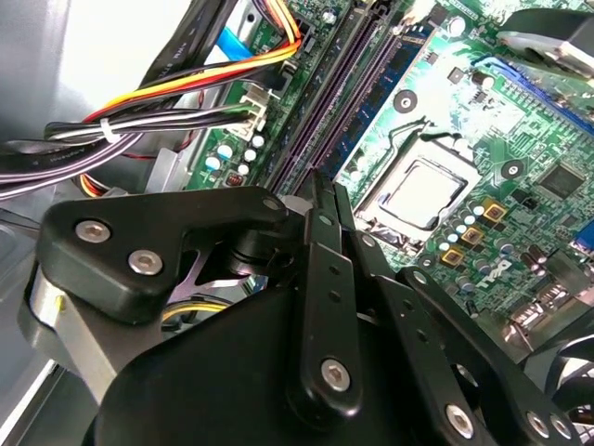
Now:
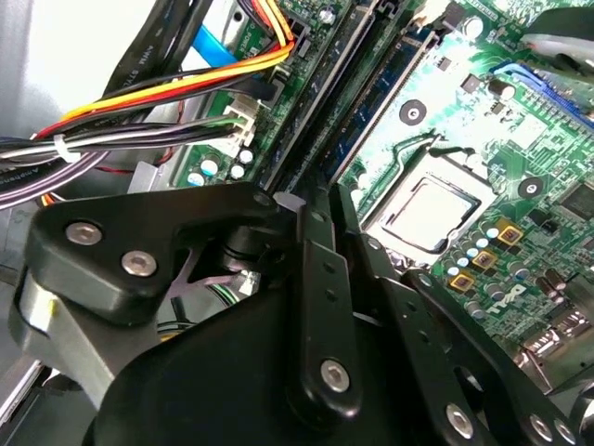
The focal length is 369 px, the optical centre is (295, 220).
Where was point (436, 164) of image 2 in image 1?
[427, 148]
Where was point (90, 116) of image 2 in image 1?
[130, 103]
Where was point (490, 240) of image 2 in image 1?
[477, 217]
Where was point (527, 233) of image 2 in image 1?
[511, 211]
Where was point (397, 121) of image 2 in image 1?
[391, 109]
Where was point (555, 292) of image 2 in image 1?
[537, 265]
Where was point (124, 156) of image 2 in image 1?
[148, 143]
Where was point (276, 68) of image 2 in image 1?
[284, 62]
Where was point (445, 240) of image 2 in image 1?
[437, 217]
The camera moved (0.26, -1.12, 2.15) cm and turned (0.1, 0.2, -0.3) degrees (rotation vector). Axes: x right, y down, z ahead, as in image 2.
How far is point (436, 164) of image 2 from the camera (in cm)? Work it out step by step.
Match in image 1: (427, 148)
Lens distortion: small
With the camera's turn undone = (427, 148) rotated by (-0.1, -0.2, 0.3) degrees = (426, 149)
Disparity in y = 149 - 164 = -15 px
Pixels from centre = 149 - 220 = -71 px
Depth = (focal length · move down - pixels from centre · move ahead) / disparity = (369 · (-1.12) - (-71) · 2.15) / (-15) = (-413.28 - (-152.65)) / (-15) = -260.63 / (-15) = 17.4 cm
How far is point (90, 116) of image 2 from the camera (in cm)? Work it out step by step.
Match in image 1: (130, 103)
Lens distortion: small
With the camera's turn undone = (130, 103) rotated by (-0.1, -0.2, 0.3) degrees = (129, 103)
Disparity in x = 129 - 90 = 39 px
Pixels from centre = 129 - 295 = -166 px
Depth = (focal length · move right - pixels from centre · move ahead) / disparity = (369 · 0.26 - (-166) · 2.15) / 39 = (95.94 - (-356.9)) / 39 = 452.84 / 39 = 11.6 cm
